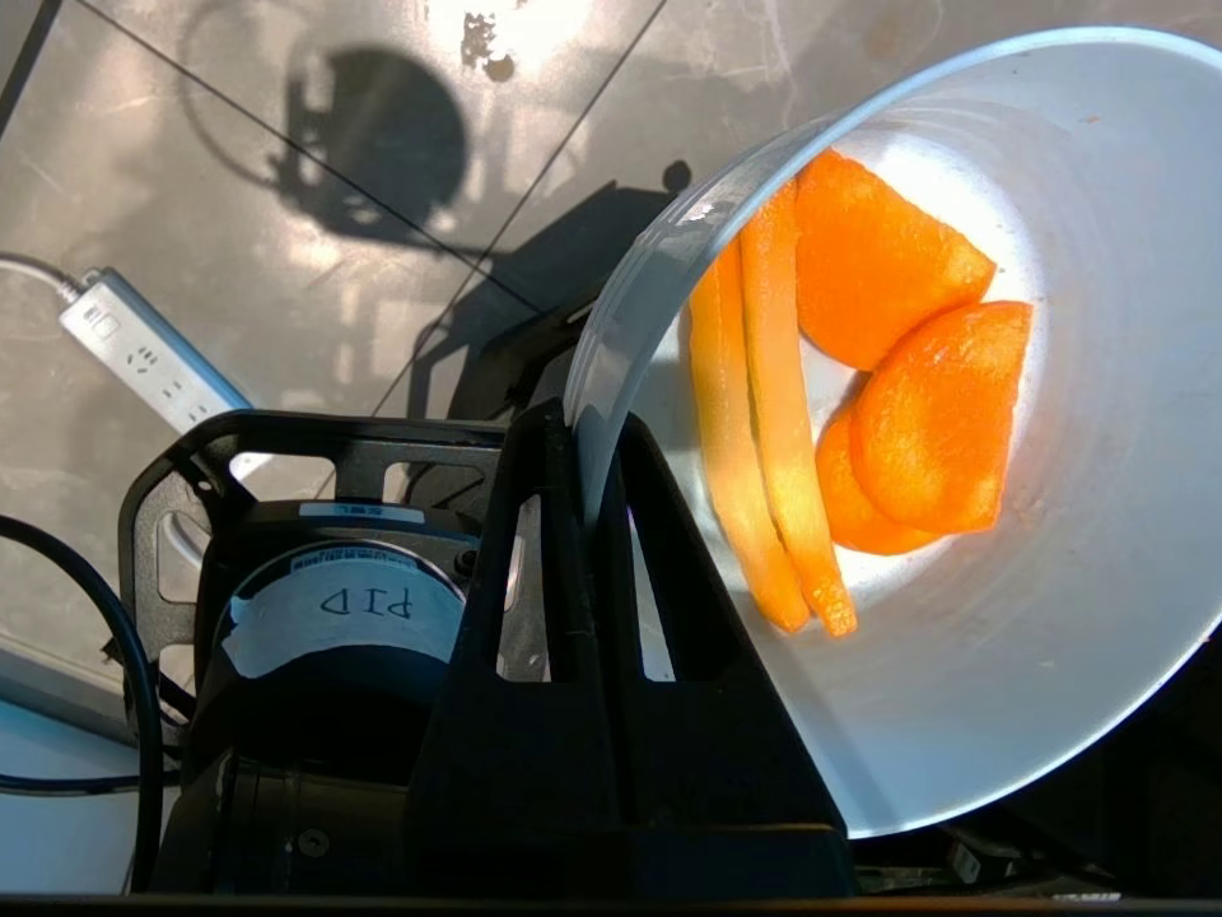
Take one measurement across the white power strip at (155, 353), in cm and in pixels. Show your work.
Physical size ≈ 6.5 cm
Edges: (126, 384), (177, 332)
Apparent size = sqrt((177 - 126)^2 + (384 - 332)^2) = 73 px
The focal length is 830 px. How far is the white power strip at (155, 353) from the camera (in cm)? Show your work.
Depth = focal length * physical size / apparent size = 830 * 6.5 / 73 = 73.9 cm
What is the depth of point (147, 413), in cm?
77.9
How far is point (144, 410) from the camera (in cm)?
77.7
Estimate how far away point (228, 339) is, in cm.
75.6
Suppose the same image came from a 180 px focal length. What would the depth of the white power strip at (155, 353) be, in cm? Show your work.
Depth = focal length * physical size / apparent size = 180 * 6.5 / 73 = 16.0 cm
